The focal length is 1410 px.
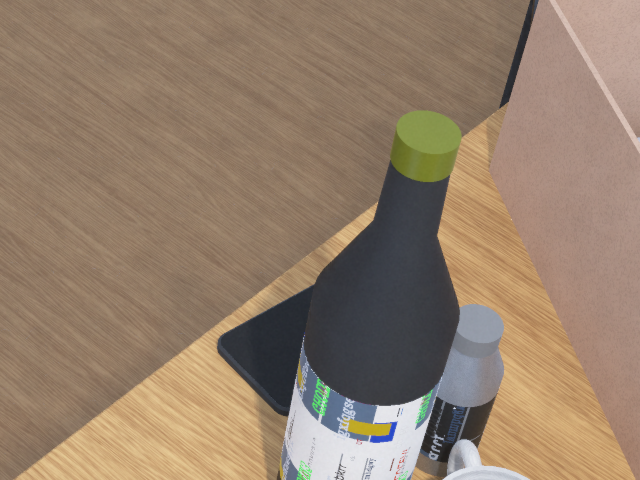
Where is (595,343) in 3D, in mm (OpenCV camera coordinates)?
(183, 69, 933)

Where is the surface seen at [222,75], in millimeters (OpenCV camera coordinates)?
(-182, -308, 2632)

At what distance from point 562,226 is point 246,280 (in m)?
1.335

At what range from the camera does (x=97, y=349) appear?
83.71 inches

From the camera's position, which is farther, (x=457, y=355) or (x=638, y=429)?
(x=638, y=429)

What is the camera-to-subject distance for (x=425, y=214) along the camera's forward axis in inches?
25.68

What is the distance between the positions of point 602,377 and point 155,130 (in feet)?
5.466

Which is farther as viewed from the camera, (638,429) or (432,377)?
(638,429)

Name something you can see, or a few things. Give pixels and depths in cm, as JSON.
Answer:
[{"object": "bottle", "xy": [379, 325], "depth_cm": 68.3}]

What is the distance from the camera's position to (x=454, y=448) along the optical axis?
2.708 ft

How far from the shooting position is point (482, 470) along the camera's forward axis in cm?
78.8

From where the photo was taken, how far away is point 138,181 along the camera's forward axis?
7.869ft

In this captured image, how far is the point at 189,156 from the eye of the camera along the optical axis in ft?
8.073

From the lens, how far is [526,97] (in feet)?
3.307

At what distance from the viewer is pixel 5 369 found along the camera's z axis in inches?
81.73

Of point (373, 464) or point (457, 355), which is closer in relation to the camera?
point (373, 464)

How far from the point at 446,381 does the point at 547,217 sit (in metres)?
0.216

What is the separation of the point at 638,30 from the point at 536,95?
0.307ft
